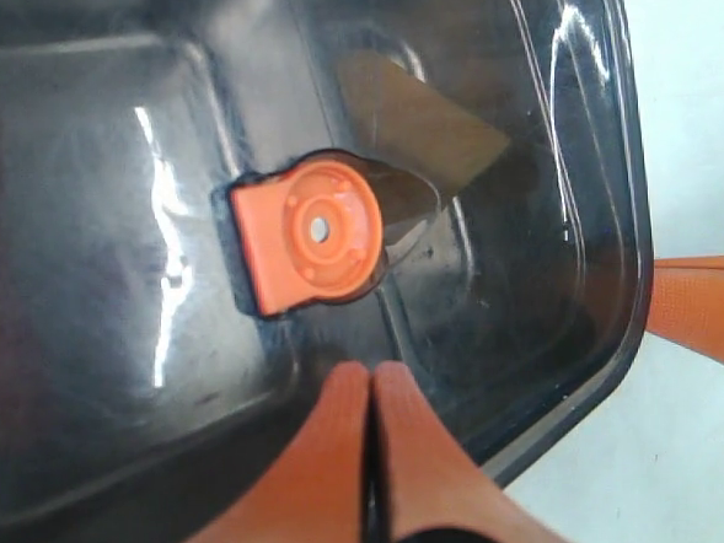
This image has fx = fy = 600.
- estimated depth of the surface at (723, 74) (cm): 36.9
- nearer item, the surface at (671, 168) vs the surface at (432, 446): surface at (432, 446)
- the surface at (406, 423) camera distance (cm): 9.3
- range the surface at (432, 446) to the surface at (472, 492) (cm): 1.2
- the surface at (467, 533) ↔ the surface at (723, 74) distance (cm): 39.7
